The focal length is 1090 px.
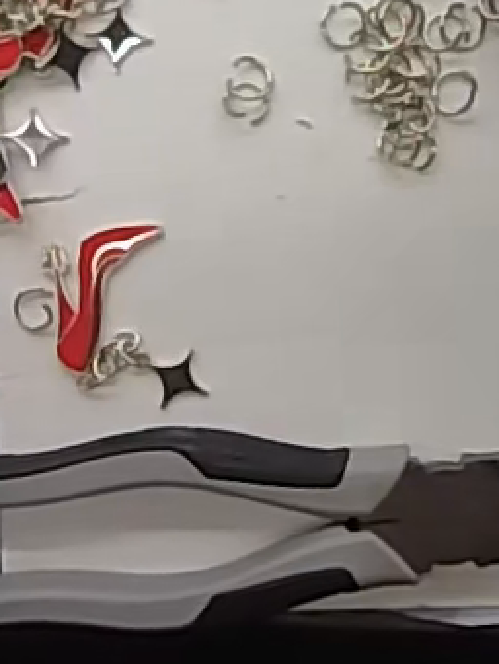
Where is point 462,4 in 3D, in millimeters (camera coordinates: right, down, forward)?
(58, -89, 296)

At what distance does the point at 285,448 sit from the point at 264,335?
0.107 ft

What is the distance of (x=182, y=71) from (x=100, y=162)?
0.04m

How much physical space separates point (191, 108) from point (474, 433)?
4.73 inches

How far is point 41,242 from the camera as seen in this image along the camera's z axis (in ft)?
1.01

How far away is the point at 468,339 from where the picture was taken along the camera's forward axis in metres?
0.31

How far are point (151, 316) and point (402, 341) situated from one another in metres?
0.07

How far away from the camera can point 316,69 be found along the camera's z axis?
301mm

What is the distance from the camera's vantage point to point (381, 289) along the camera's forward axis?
306 millimetres

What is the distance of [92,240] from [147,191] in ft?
0.07

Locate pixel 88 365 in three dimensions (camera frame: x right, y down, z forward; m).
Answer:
(-0.046, 0.009, 0.312)

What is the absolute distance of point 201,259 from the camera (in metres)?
0.31

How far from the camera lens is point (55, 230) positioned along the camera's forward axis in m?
0.31

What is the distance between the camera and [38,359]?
313 mm

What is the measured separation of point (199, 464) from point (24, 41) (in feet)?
0.41

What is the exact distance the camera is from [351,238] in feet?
1.00

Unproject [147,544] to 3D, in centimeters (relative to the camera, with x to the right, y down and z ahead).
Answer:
(-2.9, 6.1, 31.6)

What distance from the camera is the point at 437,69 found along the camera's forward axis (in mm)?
298
